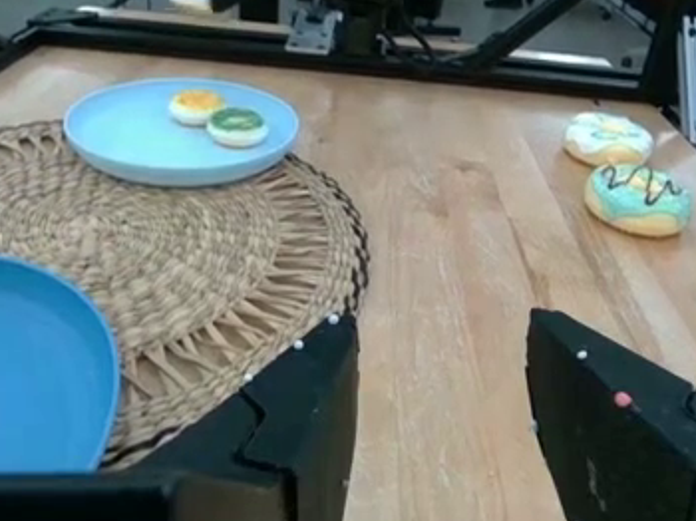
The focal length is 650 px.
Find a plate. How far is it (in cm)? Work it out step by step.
Position in the image: (136, 146)
Endpoints: (66, 132), (297, 132)
Apparent size = 297 − 66 = 231 px
True size ≈ 17.9 cm
Distance from the camera = focal length × true size ÷ apparent size = 650 × 17.9 ÷ 231 = 50.4 cm
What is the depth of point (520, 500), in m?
0.28
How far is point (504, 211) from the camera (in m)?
0.50
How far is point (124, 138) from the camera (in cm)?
52.0
